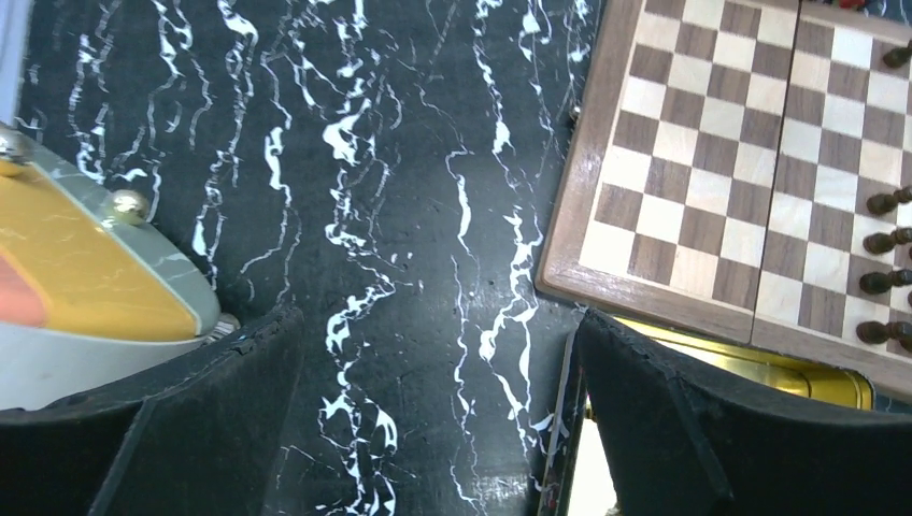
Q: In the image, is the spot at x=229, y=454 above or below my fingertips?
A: The spot at x=229, y=454 appears below the fingertips in the image.
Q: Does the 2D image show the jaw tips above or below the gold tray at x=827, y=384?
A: The jaw tips appear above the gold tray at x=827, y=384 in the 2D image.
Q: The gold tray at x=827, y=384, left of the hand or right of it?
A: I'm going with right.
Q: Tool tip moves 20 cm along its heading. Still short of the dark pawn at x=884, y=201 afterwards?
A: no
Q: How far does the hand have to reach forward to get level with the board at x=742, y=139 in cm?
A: Roughly 20.4 cm.
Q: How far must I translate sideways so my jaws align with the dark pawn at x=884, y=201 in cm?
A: It's 30.6 cm to the right.
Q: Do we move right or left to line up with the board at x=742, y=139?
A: Right for the board at x=742, y=139.
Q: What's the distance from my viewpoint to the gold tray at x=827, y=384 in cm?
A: It's roughly 29.6 cm from the lens.
